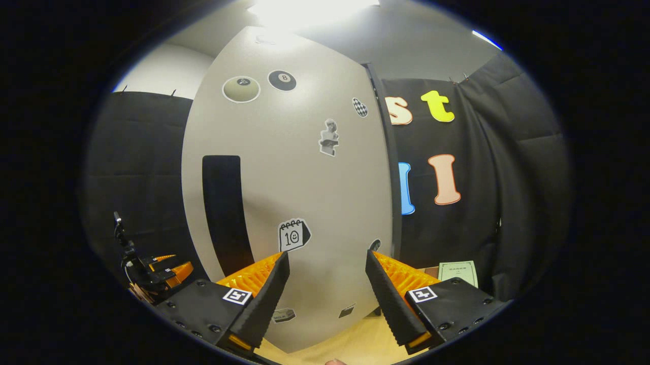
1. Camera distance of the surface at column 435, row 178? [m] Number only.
0.688
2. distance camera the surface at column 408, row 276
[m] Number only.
0.088
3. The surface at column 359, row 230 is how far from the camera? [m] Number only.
0.246
